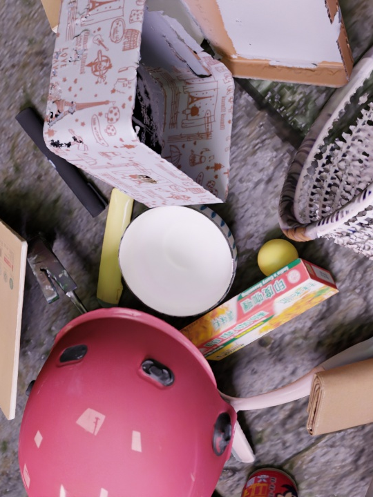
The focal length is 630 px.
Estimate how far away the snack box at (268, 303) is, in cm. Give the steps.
Edge pixels: (197, 347), (328, 271)
True size across the view ≈ 15.1 cm
Size in the image = √((328 − 197)² + (347 − 271)²) = 151 px
Depth = focal length × true size / size in the image = 630 × 15.1 / 151 = 63.0 cm
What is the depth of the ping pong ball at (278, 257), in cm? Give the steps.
Edge pixels: (258, 266), (293, 245)
True size across the view ≈ 4.1 cm
Size in the image = √((293 − 258)² + (266 − 245)²) = 41 px
Depth = focal length × true size / size in the image = 630 × 4.1 / 41 = 63.0 cm
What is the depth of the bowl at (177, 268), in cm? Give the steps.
Edge pixels: (118, 261), (236, 261)
True size across the view ≈ 11.8 cm
Size in the image = 236 − 118 = 118 px
Depth = focal length × true size / size in the image = 630 × 11.8 / 118 = 63.0 cm
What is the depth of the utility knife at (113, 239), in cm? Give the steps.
Edge pixels: (122, 192), (108, 306)
True size across the view ≈ 12.2 cm
Size in the image = √((122 − 108)² + (306 − 192)²) = 115 px
Depth = focal length × true size / size in the image = 630 × 12.2 / 115 = 66.8 cm
